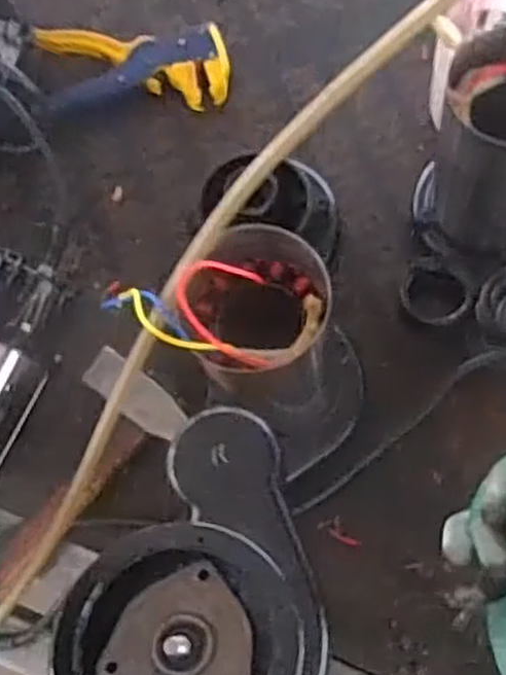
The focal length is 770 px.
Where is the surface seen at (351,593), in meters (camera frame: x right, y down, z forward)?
(0.072, 0.189, 0.550)

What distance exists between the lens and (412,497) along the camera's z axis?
0.567m

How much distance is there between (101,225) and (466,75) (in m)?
0.329

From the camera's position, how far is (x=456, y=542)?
0.372 m

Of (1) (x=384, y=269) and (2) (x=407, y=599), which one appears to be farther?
(1) (x=384, y=269)

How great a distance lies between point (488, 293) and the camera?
570mm

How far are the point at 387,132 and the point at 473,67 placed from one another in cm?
17.5

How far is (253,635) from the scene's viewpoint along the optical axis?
1.121 ft

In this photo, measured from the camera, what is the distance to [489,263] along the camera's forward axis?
583 mm

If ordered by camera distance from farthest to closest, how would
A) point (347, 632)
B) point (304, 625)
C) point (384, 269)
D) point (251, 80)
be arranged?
point (251, 80) > point (384, 269) > point (347, 632) > point (304, 625)

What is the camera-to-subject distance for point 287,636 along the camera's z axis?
331 mm

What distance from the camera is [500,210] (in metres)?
0.553

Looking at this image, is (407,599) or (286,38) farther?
(286,38)

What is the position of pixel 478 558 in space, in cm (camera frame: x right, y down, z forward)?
(11.2, 11.0, 36.5)

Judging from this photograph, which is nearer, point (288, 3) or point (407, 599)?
point (407, 599)

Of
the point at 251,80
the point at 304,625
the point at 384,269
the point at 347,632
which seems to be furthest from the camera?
the point at 251,80

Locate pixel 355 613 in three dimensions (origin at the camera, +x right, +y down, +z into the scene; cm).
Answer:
(7.5, 20.3, 54.5)

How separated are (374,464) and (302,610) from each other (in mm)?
248

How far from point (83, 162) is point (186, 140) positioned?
0.089m

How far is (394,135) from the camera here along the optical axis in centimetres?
67.5

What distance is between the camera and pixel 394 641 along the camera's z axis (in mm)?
536

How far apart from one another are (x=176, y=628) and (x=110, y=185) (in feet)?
1.455

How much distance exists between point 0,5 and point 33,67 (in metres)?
0.054
